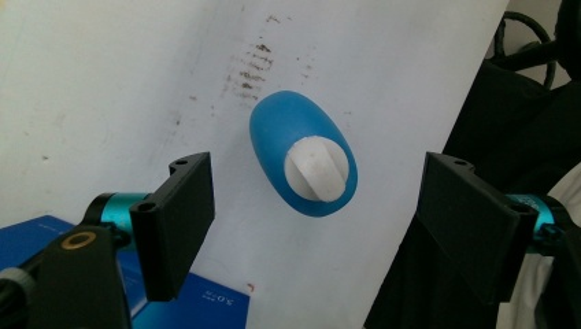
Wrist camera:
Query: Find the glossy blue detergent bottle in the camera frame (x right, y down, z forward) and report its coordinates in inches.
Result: 0.2, -0.4, 6.1
